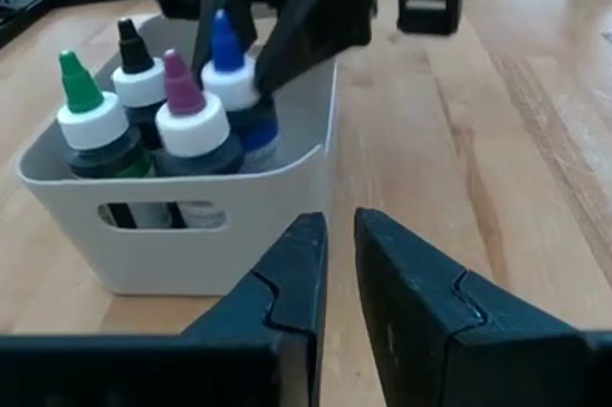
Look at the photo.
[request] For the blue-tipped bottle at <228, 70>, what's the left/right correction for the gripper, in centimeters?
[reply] 3.8 cm to the left
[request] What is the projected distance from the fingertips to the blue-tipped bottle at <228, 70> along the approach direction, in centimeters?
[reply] 12.9 cm
